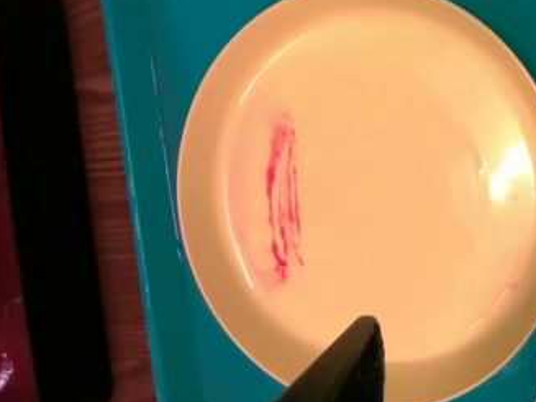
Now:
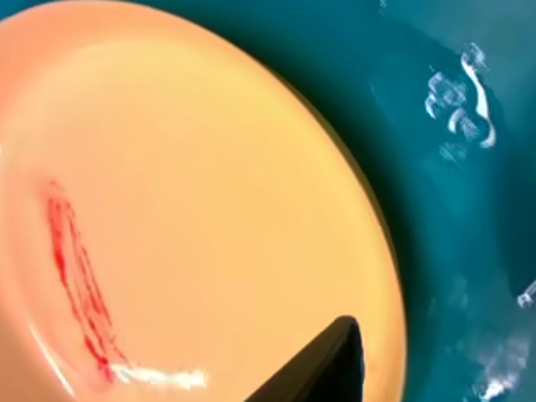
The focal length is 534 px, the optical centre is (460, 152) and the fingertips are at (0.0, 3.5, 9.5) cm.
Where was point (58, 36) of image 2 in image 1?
[335, 4]
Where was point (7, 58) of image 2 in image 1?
[294, 14]
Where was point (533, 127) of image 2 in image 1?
out of view
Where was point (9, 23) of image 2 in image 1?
out of view
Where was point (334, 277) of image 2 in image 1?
[482, 230]
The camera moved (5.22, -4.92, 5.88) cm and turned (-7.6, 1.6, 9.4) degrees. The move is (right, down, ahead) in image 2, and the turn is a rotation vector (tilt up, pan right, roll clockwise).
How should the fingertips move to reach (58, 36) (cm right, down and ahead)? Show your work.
In image 1: (335, 4)
Lens distortion: small
Corrected for the turn = (335, 4) rotated by (7.6, -1.6, -9.4) degrees = (283, -51)
Shift in x = 283 - 58 = 225 px
Pixels from centre = 283 - 460 = -177 px
Depth = (focal length × move right - pixels from centre × move ahead) / shift = (534 × 5.22 - (-177) × 5.88) / 225 = (2787.48 - (-1040.76)) / 225 = 3828.24 / 225 = 17.0 cm
Right of the camera ≈ -13.0 cm
Down from the camera ≈ -3.7 cm
From the fingertips = (right, down, depth) - fingertips = (-13.0, -3.7, 17.0) - (0.0, 3.5, 9.5) = (-13.0, -7.2, 7.5) cm
Between the fingers? no
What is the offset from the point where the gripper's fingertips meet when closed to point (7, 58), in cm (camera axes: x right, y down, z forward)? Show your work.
In image 1: (294, 14)
Lens distortion: small
Corrected for the turn = (294, 14) rotated by (7.6, -1.6, -9.4) degrees = (243, -34)
Shift in x = 243 - 7 = 236 px
Pixels from centre = 243 - 460 = -217 px
Depth = (focal length × move right - pixels from centre × move ahead) / shift = (534 × 5.22 - (-217) × 5.88) / 236 = (2787.48 - (-1275.96)) / 236 = 4063.44 / 236 = 17.2 cm
Right of the camera ≈ -14.8 cm
Down from the camera ≈ -3.1 cm
From the fingertips = (right, down, depth) - fingertips = (-14.8, -3.1, 17.2) - (0.0, 3.5, 9.5) = (-14.8, -6.6, 7.7) cm
Between the fingers? no
